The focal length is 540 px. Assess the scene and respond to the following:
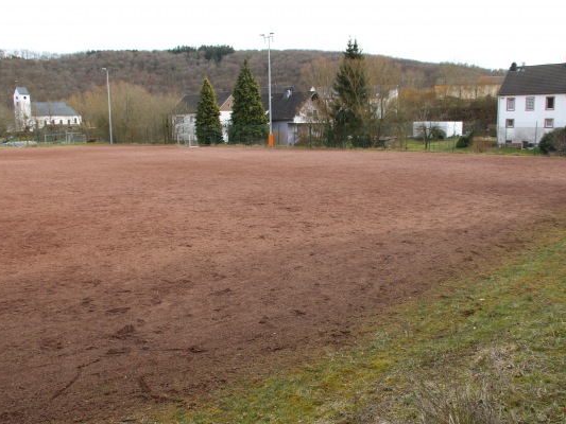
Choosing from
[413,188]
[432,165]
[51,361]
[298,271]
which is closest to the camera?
[51,361]

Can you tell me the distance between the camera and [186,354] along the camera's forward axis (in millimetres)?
5515

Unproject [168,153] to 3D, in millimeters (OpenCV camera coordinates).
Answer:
(-9242, -4754, 43549)

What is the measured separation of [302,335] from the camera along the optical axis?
594 cm

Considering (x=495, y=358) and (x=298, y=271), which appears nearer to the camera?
(x=495, y=358)

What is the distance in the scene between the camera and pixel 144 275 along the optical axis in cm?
846

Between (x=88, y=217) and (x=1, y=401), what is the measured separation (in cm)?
924

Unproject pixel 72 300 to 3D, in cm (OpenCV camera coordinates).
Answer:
(-284, 120, 732)

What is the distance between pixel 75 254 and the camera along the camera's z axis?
32.1ft

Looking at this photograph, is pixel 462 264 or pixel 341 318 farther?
pixel 462 264

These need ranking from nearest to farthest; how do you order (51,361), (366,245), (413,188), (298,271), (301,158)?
1. (51,361)
2. (298,271)
3. (366,245)
4. (413,188)
5. (301,158)

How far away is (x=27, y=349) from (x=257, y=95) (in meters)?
52.4

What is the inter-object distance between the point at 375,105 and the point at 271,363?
136 feet

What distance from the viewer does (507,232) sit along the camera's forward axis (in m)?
10.9

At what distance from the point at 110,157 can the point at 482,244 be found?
3316 cm

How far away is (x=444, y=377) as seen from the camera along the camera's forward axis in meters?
4.17

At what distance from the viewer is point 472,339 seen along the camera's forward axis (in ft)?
17.0

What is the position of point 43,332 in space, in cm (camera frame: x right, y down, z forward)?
(-273, 137, 617)

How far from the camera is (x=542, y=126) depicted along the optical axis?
2102 inches

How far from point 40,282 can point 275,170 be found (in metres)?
18.2

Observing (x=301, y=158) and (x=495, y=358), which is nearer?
(x=495, y=358)

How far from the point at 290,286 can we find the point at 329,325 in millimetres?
1655

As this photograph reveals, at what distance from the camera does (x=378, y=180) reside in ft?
67.2
